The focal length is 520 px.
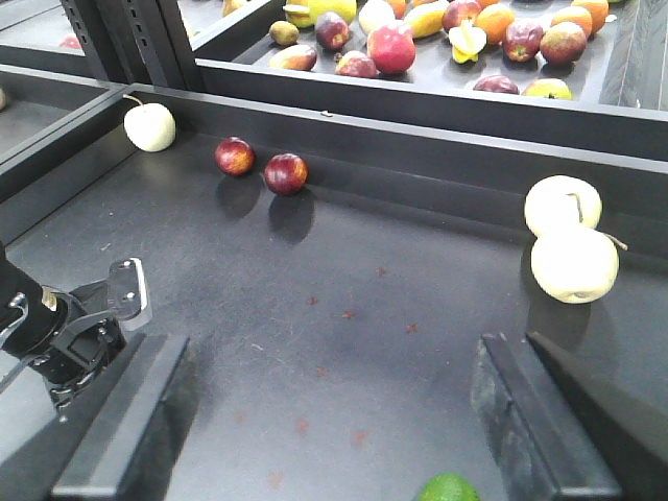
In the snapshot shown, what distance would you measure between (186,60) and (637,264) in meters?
0.817

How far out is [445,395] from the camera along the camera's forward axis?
502 mm

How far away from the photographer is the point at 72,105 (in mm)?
1075

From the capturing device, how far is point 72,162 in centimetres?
84.7

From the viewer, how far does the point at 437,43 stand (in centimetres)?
111.7

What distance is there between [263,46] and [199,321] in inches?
32.32

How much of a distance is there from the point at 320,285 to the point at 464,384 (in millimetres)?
208

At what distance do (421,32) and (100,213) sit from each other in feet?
2.507

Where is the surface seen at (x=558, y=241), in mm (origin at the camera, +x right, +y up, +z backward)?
(239, -8, -547)

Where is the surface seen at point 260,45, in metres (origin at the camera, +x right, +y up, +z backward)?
(-0.173, 0.450, -1.226)

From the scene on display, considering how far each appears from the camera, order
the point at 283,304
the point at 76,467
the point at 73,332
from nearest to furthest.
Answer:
1. the point at 76,467
2. the point at 73,332
3. the point at 283,304

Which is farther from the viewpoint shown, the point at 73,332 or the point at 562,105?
the point at 562,105

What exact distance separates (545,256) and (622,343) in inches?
4.43

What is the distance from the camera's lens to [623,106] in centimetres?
71.6

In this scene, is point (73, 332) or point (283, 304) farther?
point (283, 304)

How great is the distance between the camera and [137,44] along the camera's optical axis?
101.5cm

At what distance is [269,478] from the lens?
0.460 m

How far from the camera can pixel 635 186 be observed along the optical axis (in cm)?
63.2

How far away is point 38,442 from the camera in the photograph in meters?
0.079

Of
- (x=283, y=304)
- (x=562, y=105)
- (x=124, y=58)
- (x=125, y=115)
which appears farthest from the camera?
(x=124, y=58)

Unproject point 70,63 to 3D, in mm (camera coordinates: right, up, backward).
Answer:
(-587, 384, -1160)

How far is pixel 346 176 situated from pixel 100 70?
1.841 ft

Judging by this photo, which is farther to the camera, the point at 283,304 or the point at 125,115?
the point at 125,115
